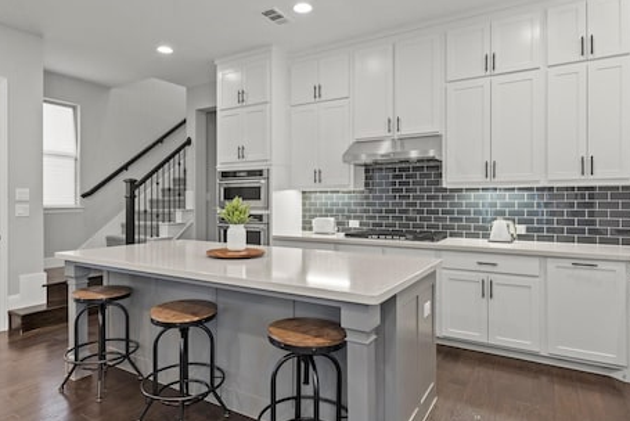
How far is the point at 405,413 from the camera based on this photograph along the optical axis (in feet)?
7.27

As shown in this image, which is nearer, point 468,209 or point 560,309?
point 560,309

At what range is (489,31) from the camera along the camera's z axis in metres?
3.76

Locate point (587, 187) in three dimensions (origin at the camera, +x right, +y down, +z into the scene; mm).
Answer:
(2343, -200, 3681)

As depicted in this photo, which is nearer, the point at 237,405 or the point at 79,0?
the point at 237,405

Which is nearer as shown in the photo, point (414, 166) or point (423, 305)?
point (423, 305)

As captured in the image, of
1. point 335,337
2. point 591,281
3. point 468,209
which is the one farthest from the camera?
point 468,209

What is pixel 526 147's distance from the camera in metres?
3.64

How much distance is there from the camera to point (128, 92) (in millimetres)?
6954

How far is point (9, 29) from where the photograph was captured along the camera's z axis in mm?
4045

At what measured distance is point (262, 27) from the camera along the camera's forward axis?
4117 millimetres

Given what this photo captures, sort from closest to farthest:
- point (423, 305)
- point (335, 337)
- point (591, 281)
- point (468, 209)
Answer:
1. point (335, 337)
2. point (423, 305)
3. point (591, 281)
4. point (468, 209)

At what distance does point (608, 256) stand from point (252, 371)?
104 inches

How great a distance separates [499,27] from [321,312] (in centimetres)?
306

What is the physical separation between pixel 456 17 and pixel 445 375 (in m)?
3.12

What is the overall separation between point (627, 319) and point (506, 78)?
6.90ft

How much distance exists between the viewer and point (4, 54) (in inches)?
158

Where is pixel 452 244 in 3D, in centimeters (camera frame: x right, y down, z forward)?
(118, 29, 367)

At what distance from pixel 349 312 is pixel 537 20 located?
320 cm

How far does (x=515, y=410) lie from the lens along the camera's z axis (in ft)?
8.80

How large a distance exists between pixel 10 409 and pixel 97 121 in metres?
5.04

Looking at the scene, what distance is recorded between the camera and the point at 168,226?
5.77 meters

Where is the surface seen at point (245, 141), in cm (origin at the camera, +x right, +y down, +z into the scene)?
(-83, -82, 486)
